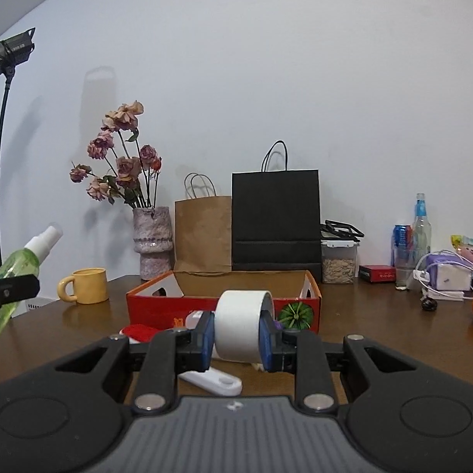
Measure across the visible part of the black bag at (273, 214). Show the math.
True size ≈ 25.0 cm
Opposite edges: (231, 215), (319, 214)
Size in pixels = √((319 − 231)² + (215 − 214)²) = 88 px
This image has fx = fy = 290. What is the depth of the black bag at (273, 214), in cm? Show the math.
Depth = focal length × true size ÷ size in pixels = 290 × 25.0 ÷ 88 = 82.4 cm
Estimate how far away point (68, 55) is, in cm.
103.2
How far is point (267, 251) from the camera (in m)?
0.807
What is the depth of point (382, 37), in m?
0.728
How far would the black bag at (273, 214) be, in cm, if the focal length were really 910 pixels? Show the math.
Depth = focal length × true size ÷ size in pixels = 910 × 25.0 ÷ 88 = 258.5 cm
